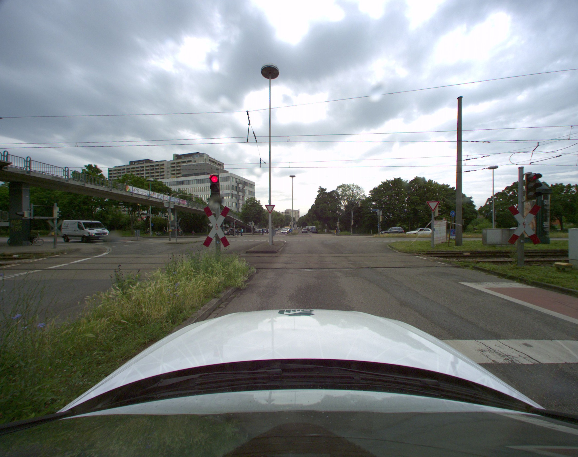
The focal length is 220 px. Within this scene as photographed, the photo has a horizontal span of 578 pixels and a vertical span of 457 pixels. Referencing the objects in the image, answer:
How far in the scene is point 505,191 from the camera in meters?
55.1

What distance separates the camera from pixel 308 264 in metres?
9.10

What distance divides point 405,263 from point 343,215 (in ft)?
174

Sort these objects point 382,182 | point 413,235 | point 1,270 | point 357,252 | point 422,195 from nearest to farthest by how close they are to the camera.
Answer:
point 1,270
point 357,252
point 413,235
point 422,195
point 382,182

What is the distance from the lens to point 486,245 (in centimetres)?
1550

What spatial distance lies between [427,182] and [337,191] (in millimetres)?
25699

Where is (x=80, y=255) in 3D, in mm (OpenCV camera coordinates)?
(-12710, 1682, 12953)

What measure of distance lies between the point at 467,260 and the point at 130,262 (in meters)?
15.4

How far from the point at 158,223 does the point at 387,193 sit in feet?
209

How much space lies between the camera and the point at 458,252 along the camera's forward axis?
1357 centimetres

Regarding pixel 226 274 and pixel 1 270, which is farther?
pixel 226 274

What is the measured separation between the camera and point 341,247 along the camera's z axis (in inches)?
636

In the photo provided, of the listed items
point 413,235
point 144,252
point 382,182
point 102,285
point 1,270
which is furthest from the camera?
point 382,182

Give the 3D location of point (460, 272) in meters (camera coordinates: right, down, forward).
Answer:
(5.57, 1.49, 7.19)

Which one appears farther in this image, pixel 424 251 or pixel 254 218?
pixel 254 218

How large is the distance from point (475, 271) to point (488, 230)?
449 inches

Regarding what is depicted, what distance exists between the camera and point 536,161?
12476 millimetres

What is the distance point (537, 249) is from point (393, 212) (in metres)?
37.1

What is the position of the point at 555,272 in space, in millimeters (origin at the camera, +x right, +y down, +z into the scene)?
(7751, 1324, 6393)

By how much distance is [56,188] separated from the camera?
19.9m

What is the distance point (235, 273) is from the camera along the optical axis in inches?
237

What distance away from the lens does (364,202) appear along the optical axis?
5762 centimetres

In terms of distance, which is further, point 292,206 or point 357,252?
point 292,206
